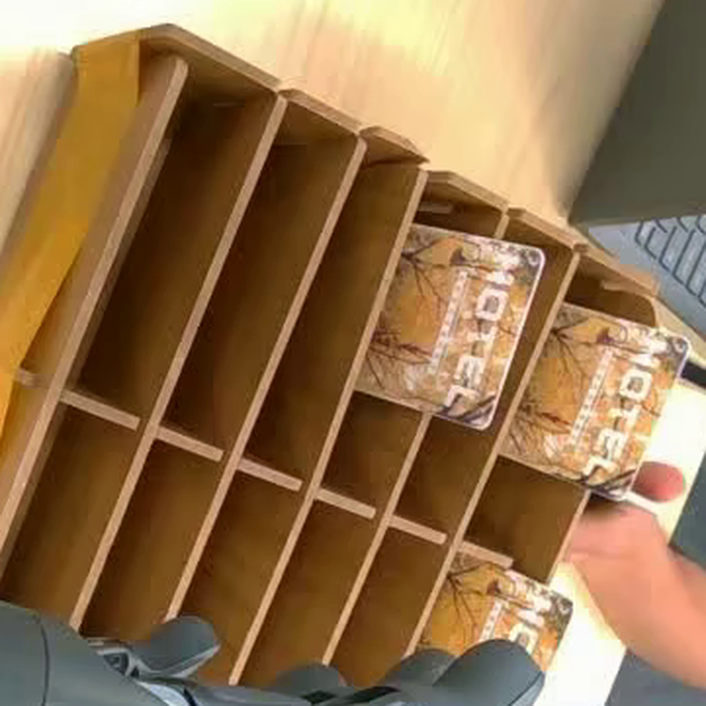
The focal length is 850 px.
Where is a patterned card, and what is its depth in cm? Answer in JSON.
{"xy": [466, 276], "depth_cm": 24.4}
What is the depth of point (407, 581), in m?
0.27
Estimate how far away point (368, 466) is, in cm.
26.0
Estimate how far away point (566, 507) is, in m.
0.27
